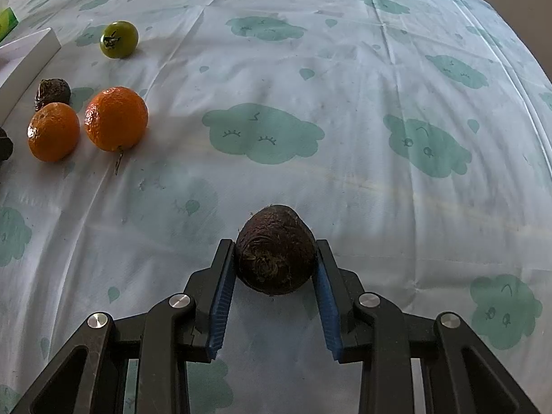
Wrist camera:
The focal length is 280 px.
If a banner gradually covered the image from the bottom up, which of the dark brown fruit at pixel x=275, y=248 or the green tomato at pixel x=120, y=36 would be hidden first?
the dark brown fruit
If you rotated the image a full 360 degrees, which side of the dark brown fruit at pixel x=275, y=248 would the green tomato at pixel x=120, y=36 be on, left or right?
left
A scan reads the image's pixels row by row starting from the bottom. Which does it reach first, the dark brown fruit at pixel x=275, y=248 or the green tomato at pixel x=120, y=36?
the dark brown fruit
In the camera image, which way does the gripper travel when it goes straight from the dark brown fruit at pixel x=275, y=248 over to the green tomato at pixel x=120, y=36: right or left?
left
To make the green tomato at pixel x=120, y=36 as far from the camera as the dark brown fruit at pixel x=275, y=248, which way would the green tomato at pixel x=120, y=36 need to move, away from the camera or toward the camera?
toward the camera
